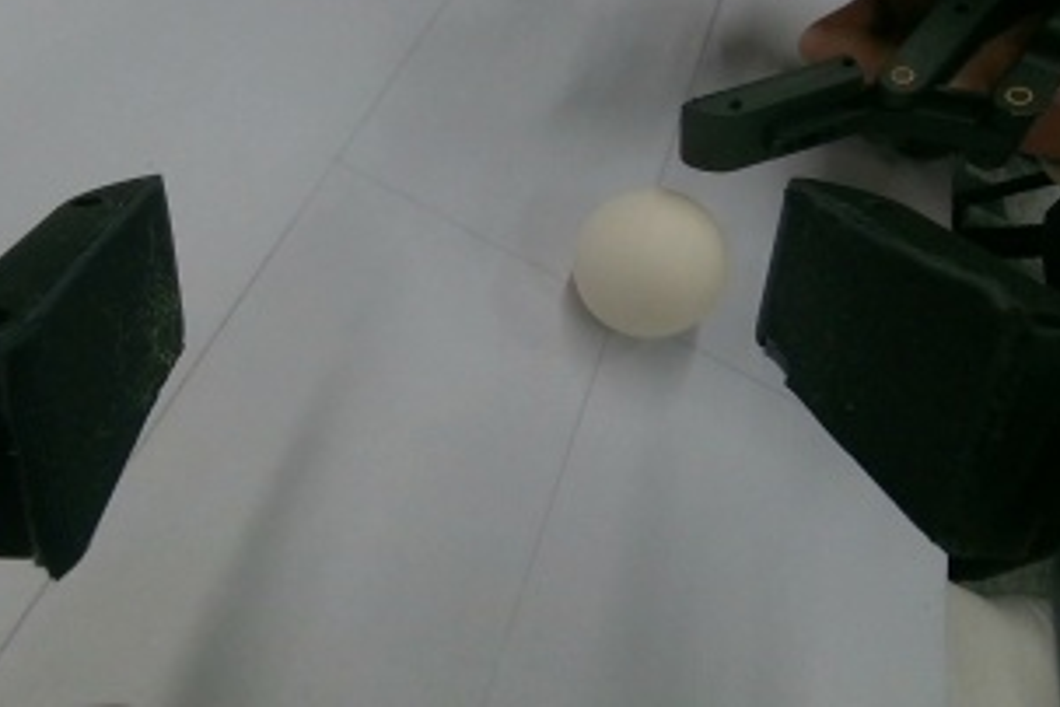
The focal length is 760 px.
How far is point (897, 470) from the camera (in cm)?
8.4
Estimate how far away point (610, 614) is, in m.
0.176
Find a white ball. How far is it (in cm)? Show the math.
Pixel: (652, 246)
Opposite edges: (575, 264), (725, 264)
Span in the image = 725 − 575 = 150 px
Actual span ≈ 3.8 cm
Distance from the camera = focal length × actual span ÷ span in the image = 760 × 3.8 ÷ 150 = 19.3 cm
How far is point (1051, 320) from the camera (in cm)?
6.9
